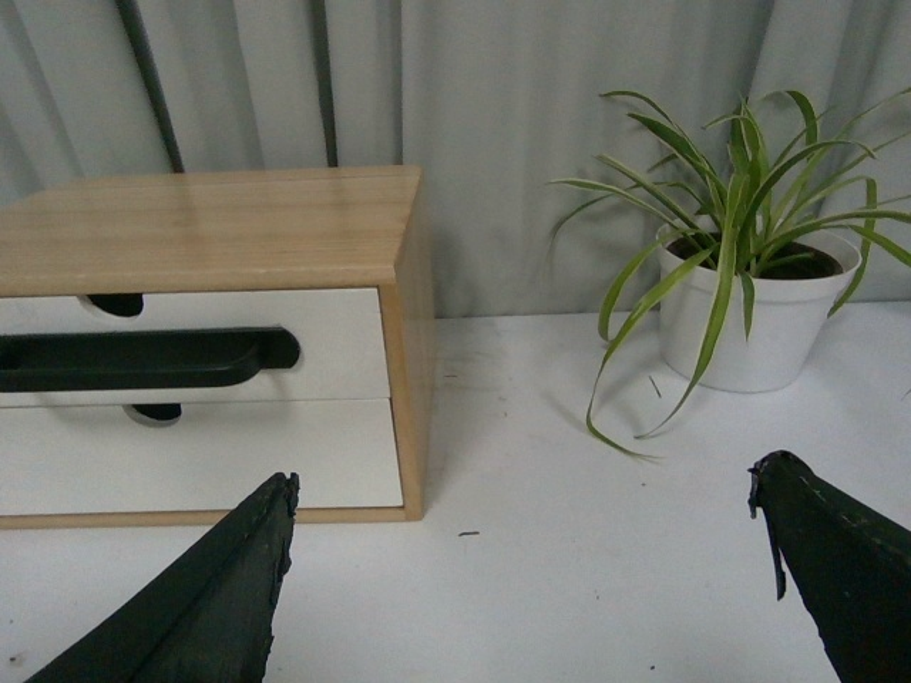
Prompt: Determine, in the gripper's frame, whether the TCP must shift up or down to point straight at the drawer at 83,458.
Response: Down.

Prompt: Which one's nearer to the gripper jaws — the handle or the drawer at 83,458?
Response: The handle.

